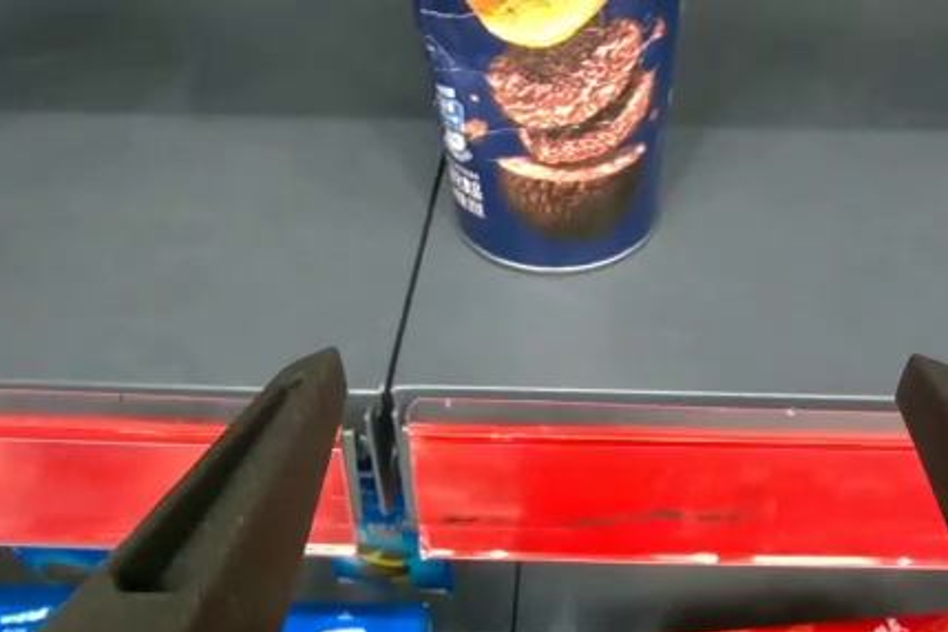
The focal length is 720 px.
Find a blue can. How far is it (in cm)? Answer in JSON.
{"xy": [551, 67], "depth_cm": 17.7}
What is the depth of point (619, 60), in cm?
17.8
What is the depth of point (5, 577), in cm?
50.0
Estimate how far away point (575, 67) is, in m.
0.177
